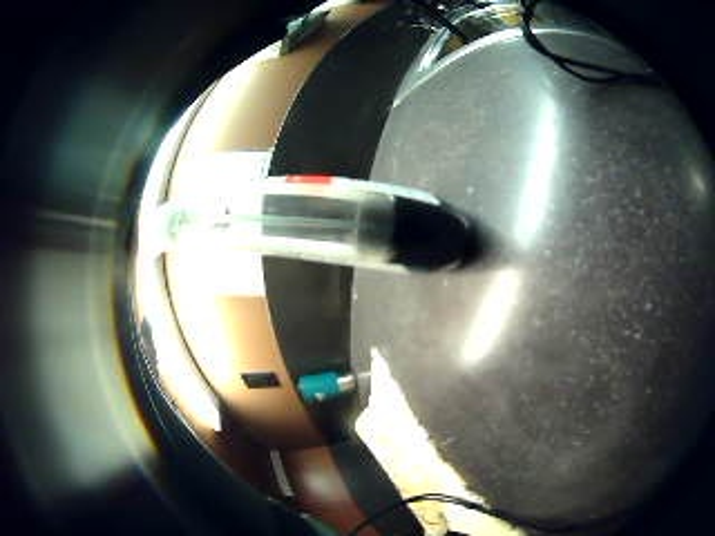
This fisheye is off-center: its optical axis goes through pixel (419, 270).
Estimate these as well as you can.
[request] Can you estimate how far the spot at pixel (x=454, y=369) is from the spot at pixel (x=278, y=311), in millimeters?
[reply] 425 millimeters.
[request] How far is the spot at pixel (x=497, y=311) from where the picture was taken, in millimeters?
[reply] 113 millimeters.
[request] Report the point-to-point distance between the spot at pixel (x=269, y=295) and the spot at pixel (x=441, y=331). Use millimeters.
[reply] 400 millimeters.
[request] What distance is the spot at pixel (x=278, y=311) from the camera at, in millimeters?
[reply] 349 millimeters.
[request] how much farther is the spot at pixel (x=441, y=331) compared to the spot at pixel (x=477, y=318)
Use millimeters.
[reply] 31 millimeters.
